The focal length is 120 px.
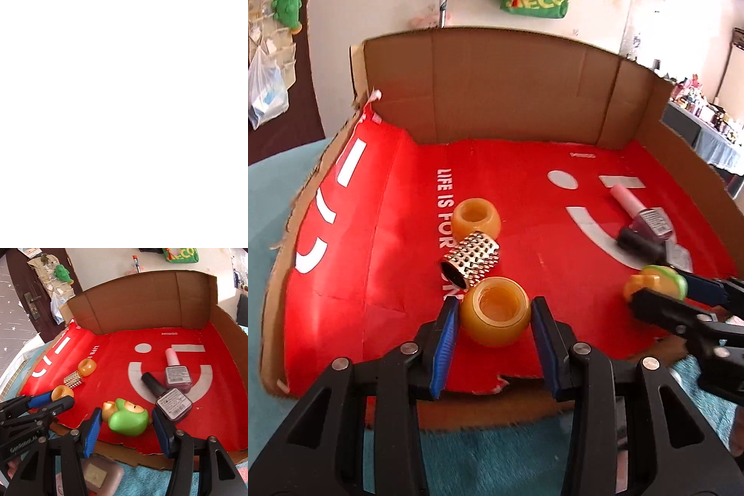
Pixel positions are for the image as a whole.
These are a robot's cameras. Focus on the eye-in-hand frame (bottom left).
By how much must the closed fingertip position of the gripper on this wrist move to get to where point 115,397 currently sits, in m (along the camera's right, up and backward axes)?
(-0.016, 0.011, -0.037)

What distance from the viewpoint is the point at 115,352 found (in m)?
0.24

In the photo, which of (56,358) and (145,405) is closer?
(145,405)

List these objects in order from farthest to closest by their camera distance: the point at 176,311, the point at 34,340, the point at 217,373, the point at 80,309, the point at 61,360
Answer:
the point at 34,340, the point at 80,309, the point at 61,360, the point at 176,311, the point at 217,373

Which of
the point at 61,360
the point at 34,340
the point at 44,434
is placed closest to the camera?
the point at 44,434

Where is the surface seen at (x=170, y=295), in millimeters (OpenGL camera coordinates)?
(92, 161, -190)

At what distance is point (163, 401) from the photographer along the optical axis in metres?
0.12

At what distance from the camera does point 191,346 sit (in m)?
0.19

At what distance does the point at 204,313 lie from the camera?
7.41 inches

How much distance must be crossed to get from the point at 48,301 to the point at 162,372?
1.09 m

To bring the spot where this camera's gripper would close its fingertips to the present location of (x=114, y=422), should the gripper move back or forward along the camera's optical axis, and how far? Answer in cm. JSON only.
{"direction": "back", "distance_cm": 3.4}

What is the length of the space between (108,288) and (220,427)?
316 millimetres

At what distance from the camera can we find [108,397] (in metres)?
0.17

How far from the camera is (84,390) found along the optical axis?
188mm

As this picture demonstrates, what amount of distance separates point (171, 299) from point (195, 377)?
16.8 centimetres

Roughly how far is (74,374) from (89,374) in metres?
0.03

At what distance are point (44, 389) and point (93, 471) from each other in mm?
187

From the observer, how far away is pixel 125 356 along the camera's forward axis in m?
0.22

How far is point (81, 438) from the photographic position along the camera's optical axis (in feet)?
0.22

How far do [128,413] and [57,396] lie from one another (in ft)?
0.39

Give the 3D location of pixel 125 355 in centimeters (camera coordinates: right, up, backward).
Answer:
(0.3, 3.2, -22.2)

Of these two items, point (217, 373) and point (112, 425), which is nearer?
point (112, 425)

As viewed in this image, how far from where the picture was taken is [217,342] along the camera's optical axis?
15.7cm

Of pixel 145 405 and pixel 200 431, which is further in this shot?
pixel 145 405

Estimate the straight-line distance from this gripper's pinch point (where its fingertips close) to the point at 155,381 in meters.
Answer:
0.05

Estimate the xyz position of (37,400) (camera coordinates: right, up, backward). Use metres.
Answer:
(-0.134, -0.041, -0.139)

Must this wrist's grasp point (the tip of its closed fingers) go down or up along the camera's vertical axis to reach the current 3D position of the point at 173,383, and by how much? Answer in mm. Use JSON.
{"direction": "up", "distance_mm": 33}
